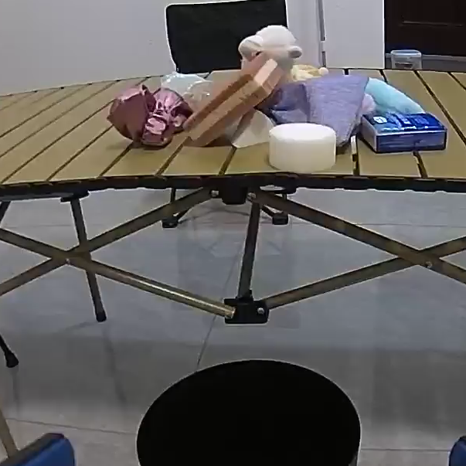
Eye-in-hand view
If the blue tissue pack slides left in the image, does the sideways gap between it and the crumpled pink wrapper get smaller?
Yes.
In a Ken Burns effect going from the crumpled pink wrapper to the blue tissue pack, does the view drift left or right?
Right.
